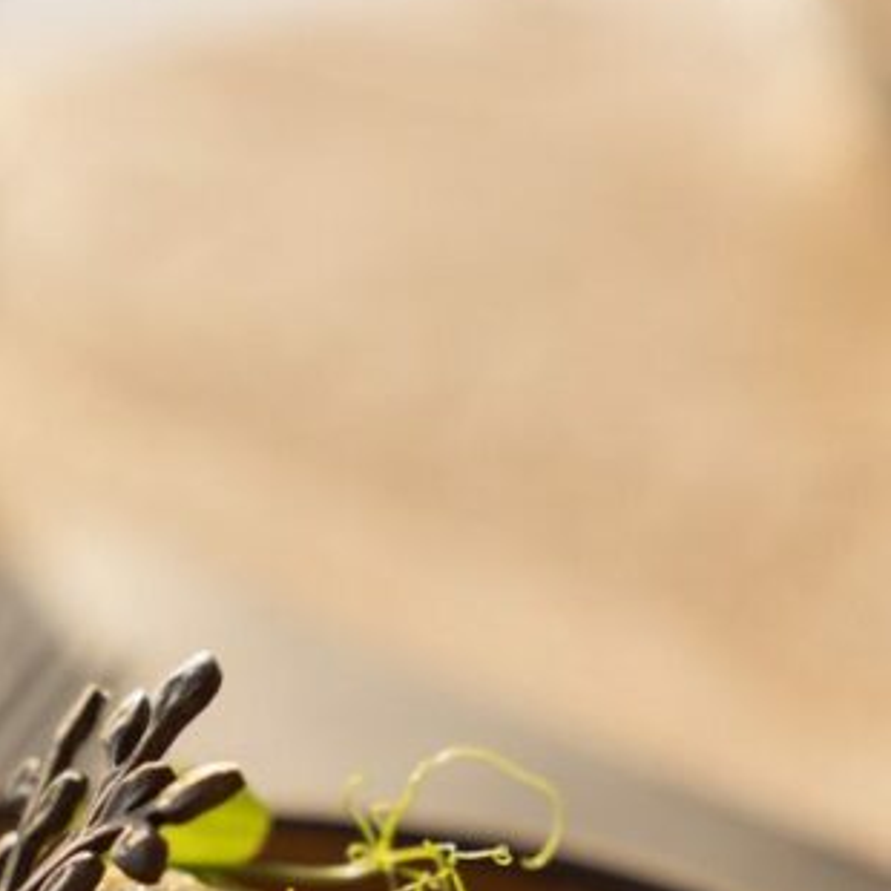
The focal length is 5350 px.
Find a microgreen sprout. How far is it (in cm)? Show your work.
Position in the image: (380, 846)
Endpoints: (173, 852), (559, 840)
Size in the image = sqrt((559 - 173)^2 + (852 - 840)^2) = 386 px
Physical size ≈ 3.8 cm
Distance = focal length * physical size / size in the image = 5350 * 3.8 / 386 = 52.7 cm
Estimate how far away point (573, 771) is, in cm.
70.5
